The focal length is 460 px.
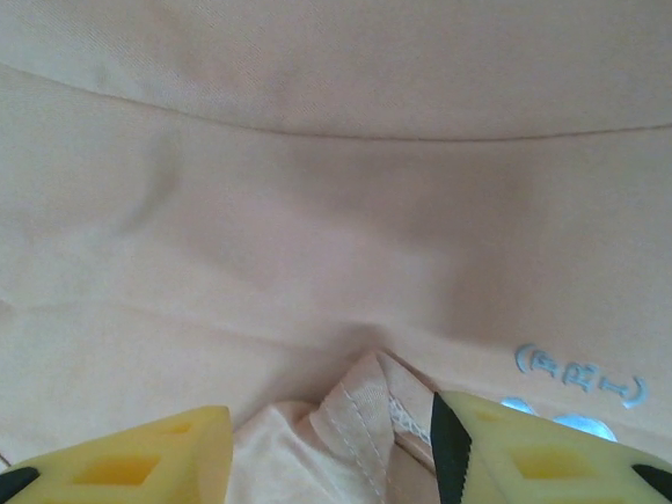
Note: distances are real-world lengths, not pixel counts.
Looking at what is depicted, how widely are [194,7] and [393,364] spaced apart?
0.096 metres

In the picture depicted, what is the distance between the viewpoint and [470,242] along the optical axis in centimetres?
10.0

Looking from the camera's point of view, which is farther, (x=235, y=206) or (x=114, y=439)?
(x=235, y=206)

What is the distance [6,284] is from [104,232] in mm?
51

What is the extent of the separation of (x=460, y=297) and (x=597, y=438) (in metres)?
0.042

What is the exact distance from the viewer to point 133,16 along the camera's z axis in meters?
0.105

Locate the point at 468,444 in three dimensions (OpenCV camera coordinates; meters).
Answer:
(0.020, 0.030, 0.070)

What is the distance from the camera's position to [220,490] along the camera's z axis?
82 millimetres

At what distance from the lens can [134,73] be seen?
110 mm

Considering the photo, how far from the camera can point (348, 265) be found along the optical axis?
11.1 cm

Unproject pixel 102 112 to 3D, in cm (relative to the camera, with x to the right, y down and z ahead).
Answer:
(-6.1, -3.6, 11.6)

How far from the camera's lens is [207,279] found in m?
0.124

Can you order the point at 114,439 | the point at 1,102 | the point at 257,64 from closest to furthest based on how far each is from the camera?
the point at 114,439
the point at 257,64
the point at 1,102

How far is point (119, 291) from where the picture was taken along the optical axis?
0.135 meters

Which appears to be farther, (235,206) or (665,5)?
(235,206)

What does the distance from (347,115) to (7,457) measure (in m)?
0.197

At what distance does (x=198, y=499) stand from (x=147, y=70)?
0.095m

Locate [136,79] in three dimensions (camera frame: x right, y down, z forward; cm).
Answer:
(-4.9, -4.3, 11.0)

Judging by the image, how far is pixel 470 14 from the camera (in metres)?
0.086

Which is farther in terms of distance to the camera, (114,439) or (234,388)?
(234,388)

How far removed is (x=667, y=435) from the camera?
0.335ft

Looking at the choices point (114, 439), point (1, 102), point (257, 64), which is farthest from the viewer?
point (1, 102)
